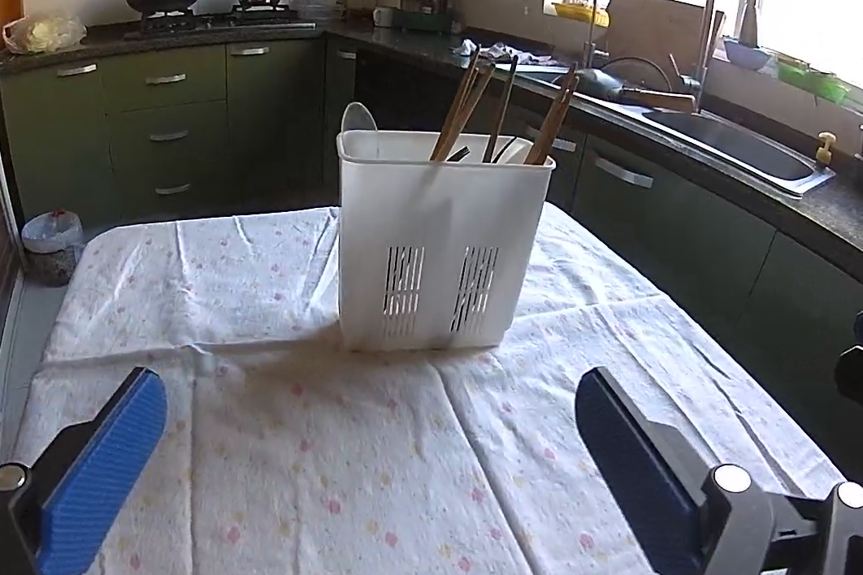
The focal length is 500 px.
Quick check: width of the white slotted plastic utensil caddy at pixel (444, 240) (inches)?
It measures about 5.3 inches.
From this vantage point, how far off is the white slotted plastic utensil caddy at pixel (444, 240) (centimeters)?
About 33.3 centimeters from the camera.
